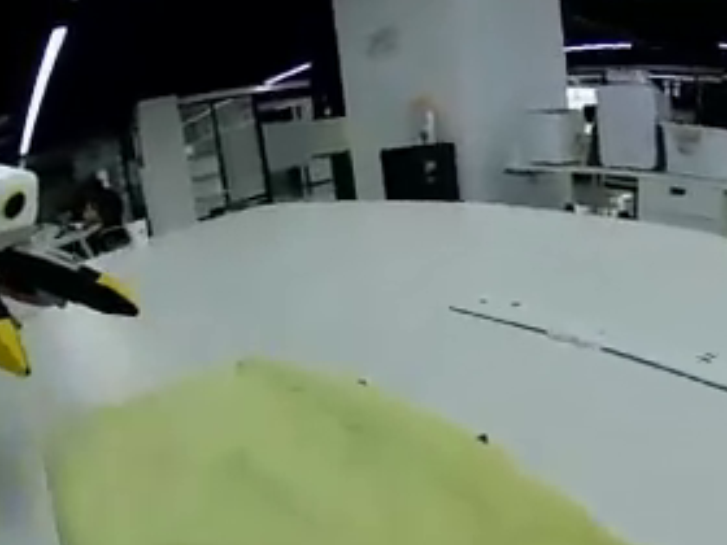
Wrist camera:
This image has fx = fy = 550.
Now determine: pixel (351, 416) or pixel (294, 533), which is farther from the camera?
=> pixel (351, 416)
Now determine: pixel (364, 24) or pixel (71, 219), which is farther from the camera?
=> pixel (71, 219)
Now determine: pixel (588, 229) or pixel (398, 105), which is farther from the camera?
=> pixel (398, 105)
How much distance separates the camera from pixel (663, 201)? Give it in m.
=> About 2.09 m from the camera.
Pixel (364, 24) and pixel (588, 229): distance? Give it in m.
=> Somewhere around 2.71 m.
